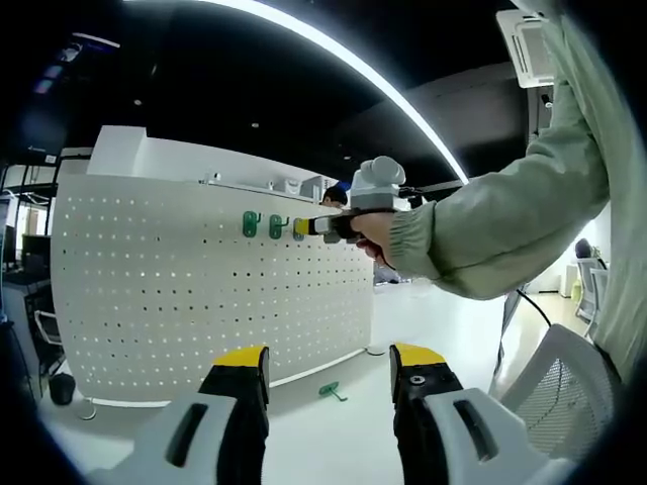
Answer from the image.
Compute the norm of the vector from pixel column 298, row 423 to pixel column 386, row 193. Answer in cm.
About 36.1 centimeters.
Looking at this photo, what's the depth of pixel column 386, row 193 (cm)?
About 26.2 centimeters.
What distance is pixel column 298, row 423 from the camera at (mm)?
About 243 millimeters.
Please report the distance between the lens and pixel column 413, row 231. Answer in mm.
About 212 millimeters.
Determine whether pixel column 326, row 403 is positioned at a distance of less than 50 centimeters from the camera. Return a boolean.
True
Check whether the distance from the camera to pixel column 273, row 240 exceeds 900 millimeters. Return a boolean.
False
